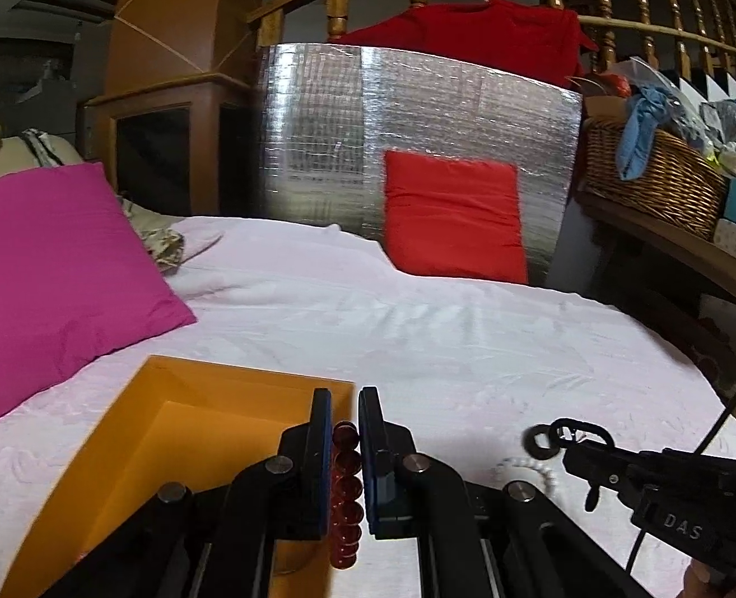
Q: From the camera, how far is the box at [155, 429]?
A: 0.268 metres
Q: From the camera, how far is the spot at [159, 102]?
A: 0.686 metres
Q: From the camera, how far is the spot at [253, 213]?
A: 1.062 metres
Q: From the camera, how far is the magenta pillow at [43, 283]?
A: 0.288 metres
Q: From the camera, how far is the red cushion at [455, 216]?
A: 0.881 metres
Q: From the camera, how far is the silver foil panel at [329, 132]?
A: 0.944 metres
